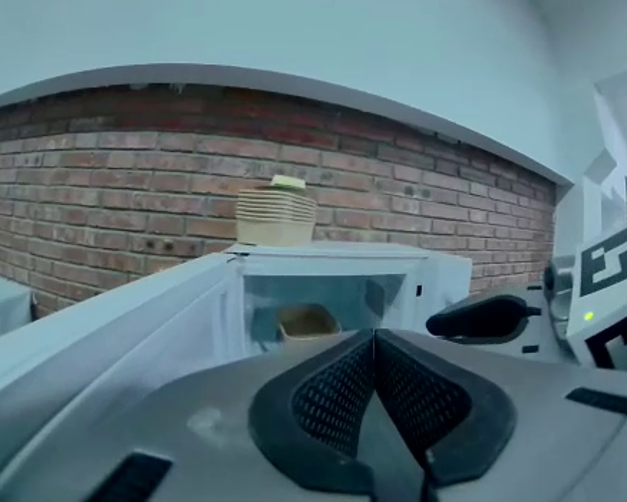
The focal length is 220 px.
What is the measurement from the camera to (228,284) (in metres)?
0.273

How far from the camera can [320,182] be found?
1.969ft

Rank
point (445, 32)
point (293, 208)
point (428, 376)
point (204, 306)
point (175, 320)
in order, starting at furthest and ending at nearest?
point (445, 32) > point (293, 208) > point (204, 306) > point (175, 320) > point (428, 376)

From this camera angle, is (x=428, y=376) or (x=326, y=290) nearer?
(x=428, y=376)

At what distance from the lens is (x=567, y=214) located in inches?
27.25

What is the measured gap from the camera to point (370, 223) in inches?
24.95

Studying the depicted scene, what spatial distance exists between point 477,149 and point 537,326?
86.7 centimetres

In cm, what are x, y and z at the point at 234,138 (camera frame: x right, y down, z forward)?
(-22.8, -30.0, 55.4)

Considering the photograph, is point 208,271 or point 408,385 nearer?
point 408,385

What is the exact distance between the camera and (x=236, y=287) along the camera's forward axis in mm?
298

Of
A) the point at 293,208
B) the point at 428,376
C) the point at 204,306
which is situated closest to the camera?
the point at 428,376

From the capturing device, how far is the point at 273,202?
0.349m

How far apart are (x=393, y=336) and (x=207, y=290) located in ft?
0.602

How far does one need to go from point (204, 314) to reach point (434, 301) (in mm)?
361

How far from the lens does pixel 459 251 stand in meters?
0.691

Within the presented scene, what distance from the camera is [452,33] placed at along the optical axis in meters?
0.441

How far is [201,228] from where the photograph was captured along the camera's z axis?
57.6cm

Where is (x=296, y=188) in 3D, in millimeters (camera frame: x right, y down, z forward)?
(-33, -111, 386)

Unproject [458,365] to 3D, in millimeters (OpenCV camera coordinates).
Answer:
(51, 44, 65)

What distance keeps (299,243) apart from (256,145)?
340 millimetres

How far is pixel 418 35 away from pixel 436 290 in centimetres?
77.0

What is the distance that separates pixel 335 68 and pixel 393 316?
599 mm

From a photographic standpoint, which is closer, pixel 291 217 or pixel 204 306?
pixel 204 306
